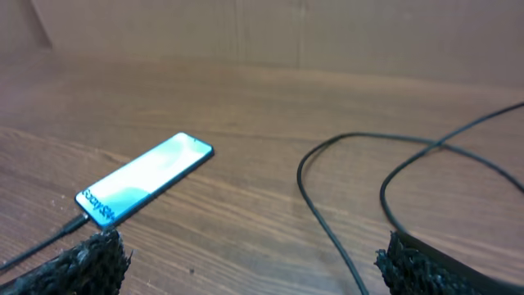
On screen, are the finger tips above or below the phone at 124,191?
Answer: below
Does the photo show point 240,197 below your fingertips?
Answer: no
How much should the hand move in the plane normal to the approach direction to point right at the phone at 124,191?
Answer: left 6 in, then down 4 in
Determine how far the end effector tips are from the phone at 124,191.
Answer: 10 in
